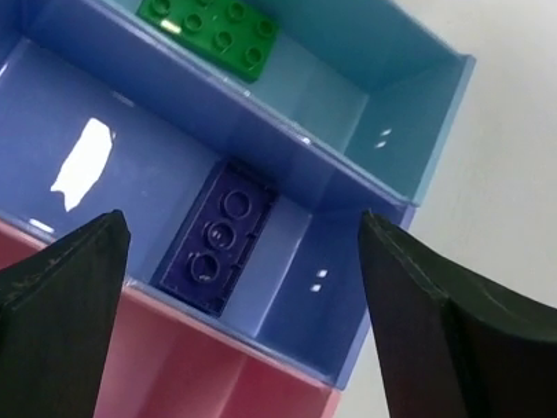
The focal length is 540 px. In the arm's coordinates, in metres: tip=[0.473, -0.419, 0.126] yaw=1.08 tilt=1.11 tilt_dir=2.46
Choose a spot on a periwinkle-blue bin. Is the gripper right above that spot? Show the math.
Periwinkle-blue bin: pixel (57, 116)
Where the gripper would land: (174, 242)
Error right in the image ≈ -0.051 m
Error up in the image ≈ 0.052 m
Image right, in the arm's axes = (cos(yaw), sin(yaw)) = (cos(1.08), sin(1.08)) = (0.471, 0.882)
Image up, in the arm's axes = (-sin(yaw), cos(yaw)) = (-0.882, 0.471)
Move = error right * image right + error up * image up = -0.051 * (0.471, 0.882) + 0.052 * (-0.882, 0.471) = (-0.070, -0.020) m
New position = tip + move = (0.473, -0.419) + (-0.070, -0.020) = (0.403, -0.439) m
Length of the move = sqrt((-0.070)^2 + (-0.020)^2) = 0.073 m
Lined up (within 0.02 m)? 0.073 >= 0.02, so no
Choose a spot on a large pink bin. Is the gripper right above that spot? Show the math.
Large pink bin: pixel (197, 411)
Where the gripper would land: (174, 242)
Error right in the image ≈ 0.015 m
Error up in the image ≈ -0.073 m
Image right, in the arm's axes = (cos(yaw), sin(yaw)) = (cos(1.08), sin(1.08)) = (0.471, 0.882)
Image up, in the arm's axes = (-sin(yaw), cos(yaw)) = (-0.882, 0.471)
Move = error right * image right + error up * image up = 0.015 * (0.471, 0.882) + (-0.073) * (-0.882, 0.471) = (0.071, -0.021) m
New position = tip + move = (0.473, -0.419) + (0.071, -0.021) = (0.544, -0.440) m
Length of the move = sqrt(0.071^2 + (-0.021)^2) = 0.074 m
Lined up (within 0.02 m)? 0.074 >= 0.02, so no
